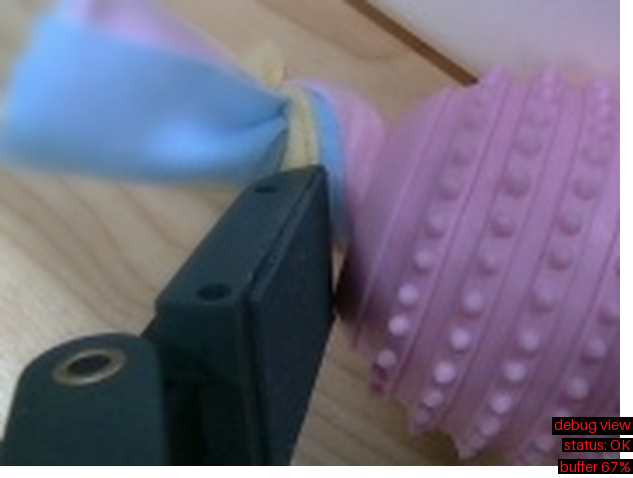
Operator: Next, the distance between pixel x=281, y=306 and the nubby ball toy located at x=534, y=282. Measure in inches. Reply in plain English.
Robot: Measured point to point, pixel x=281, y=306 and the nubby ball toy located at x=534, y=282 are 1.1 inches apart.
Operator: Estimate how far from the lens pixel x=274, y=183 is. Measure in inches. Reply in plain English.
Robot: The camera depth at pixel x=274, y=183 is 3.8 inches.
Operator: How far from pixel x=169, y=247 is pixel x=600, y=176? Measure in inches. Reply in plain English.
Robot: Measured point to point, pixel x=600, y=176 and pixel x=169, y=247 are 3.4 inches apart.
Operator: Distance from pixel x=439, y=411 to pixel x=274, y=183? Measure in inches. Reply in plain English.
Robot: The 3D distance between pixel x=274, y=183 and pixel x=439, y=411 comes to 1.3 inches.
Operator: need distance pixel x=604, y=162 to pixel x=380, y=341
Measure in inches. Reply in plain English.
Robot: Straight-line distance, pixel x=604, y=162 to pixel x=380, y=341: 1.3 inches.
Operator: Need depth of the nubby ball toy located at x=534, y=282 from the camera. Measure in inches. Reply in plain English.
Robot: Looking through the camera, the nubby ball toy located at x=534, y=282 is about 3.2 inches away.
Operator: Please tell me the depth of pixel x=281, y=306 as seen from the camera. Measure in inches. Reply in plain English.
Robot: In camera coordinates, pixel x=281, y=306 has a depth of 3.1 inches.
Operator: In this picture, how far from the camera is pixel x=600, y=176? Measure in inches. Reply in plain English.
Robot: The range from the camera to pixel x=600, y=176 is 3.3 inches.
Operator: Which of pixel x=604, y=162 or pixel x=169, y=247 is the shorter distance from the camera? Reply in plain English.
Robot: From the camera's viewpoint, the closer of pixel x=604, y=162 and pixel x=169, y=247 is pixel x=604, y=162.
